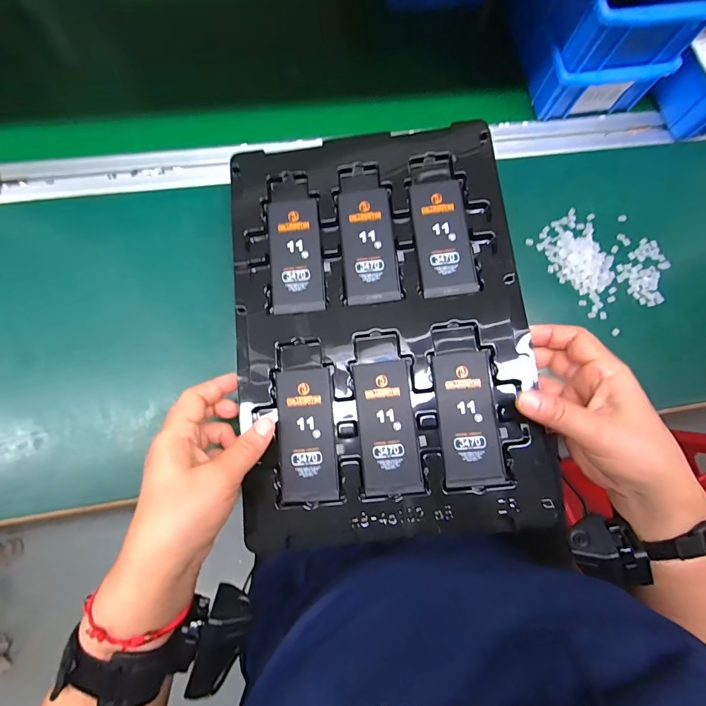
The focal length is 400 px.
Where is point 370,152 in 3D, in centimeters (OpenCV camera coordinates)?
(1.6, -17.3, 34.5)

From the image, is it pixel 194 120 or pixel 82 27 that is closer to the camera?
pixel 82 27

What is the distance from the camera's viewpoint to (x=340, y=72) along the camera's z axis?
0.60 metres

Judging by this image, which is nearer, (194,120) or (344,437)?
(344,437)

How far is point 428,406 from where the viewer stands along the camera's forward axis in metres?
0.31

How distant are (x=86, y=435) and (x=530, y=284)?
1.511 feet

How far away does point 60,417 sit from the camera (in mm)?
365

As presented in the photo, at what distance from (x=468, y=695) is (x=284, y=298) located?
27.5 centimetres

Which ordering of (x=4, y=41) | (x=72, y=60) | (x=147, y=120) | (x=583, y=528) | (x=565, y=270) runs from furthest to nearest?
1. (x=147, y=120)
2. (x=72, y=60)
3. (x=4, y=41)
4. (x=565, y=270)
5. (x=583, y=528)

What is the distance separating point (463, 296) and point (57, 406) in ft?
1.22

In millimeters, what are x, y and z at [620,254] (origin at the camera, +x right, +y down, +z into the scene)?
(292, -108, 425)

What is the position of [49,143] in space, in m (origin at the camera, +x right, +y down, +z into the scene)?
(-0.384, -0.265, 0.519)

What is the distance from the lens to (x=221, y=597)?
0.912 ft

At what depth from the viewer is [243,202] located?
34.6 cm

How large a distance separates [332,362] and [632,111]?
48.1 cm

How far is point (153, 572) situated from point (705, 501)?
35.1 centimetres

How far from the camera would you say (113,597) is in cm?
22.5

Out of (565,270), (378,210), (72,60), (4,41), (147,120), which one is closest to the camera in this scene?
(378,210)

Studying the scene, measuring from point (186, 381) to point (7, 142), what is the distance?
38.6cm

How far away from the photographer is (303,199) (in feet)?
1.13

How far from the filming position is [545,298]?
42.4cm

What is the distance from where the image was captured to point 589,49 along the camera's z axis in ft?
1.20

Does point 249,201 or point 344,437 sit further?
point 249,201
